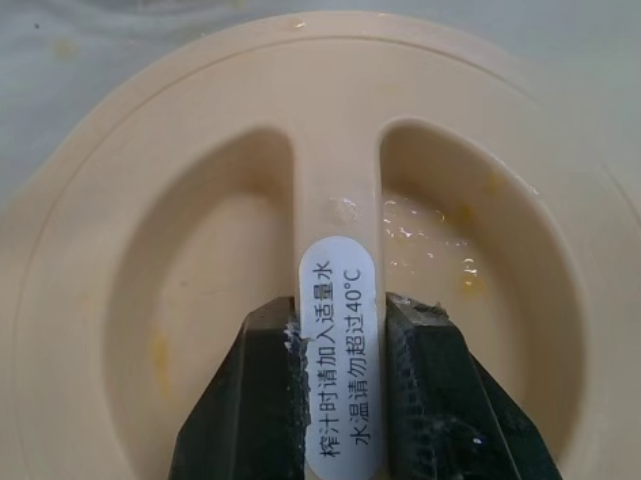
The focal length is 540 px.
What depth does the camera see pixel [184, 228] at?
4.4 in
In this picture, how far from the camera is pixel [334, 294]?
3.5 in
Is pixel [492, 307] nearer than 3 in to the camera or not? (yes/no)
No
